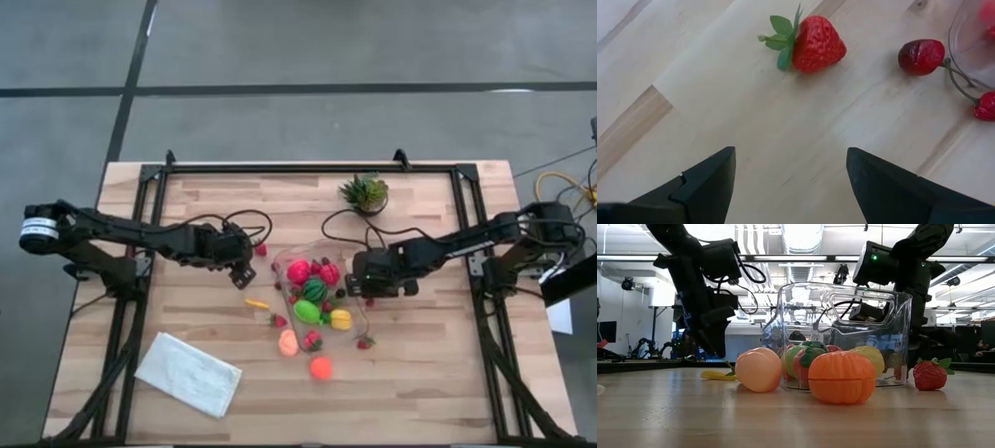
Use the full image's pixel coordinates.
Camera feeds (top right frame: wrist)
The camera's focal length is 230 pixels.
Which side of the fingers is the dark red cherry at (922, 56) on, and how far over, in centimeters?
About 7.5cm to the right.
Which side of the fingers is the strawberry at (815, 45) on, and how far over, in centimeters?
About 1.3cm to the right.
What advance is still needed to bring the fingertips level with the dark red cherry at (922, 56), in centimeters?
Close to 3.5cm.
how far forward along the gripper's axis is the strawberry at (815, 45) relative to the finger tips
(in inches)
1.2in along the approach axis.
